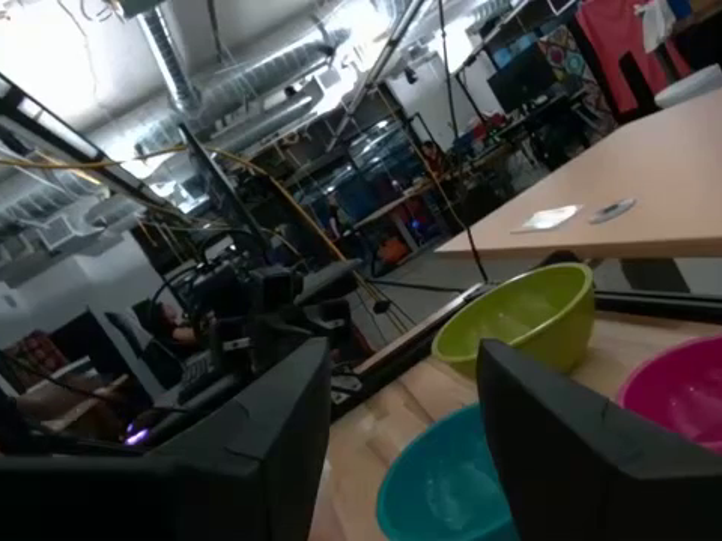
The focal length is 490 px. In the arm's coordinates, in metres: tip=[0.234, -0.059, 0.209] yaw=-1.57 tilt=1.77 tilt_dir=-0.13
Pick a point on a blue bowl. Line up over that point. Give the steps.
Blue bowl: pixel (441, 502)
Spot straight below the gripper: below the picture
Gap right in the picture: about -0.056 m
Gap up in the picture: about 0.262 m
Picture right, in the arm's axes = (cos(yaw), sin(yaw)) = (cos(-1.57), sin(-1.57)) = (0.001, -1.000)
Picture up, in the arm's axes = (-sin(yaw), cos(yaw)) = (1.000, 0.001)
Move = gap right * picture right + gap up * picture up = -0.056 * (0.001, -1.000) + 0.262 * (1.000, 0.001) = (0.262, 0.056) m
Target = tip + move = (0.234, -0.059) + (0.262, 0.056) = (0.496, -0.003) m
Distance to move = sqrt(0.262^2 + 0.056^2) = 0.268 m
Lined up before the move (within 0.02 m)? 0.268 >= 0.02, so no
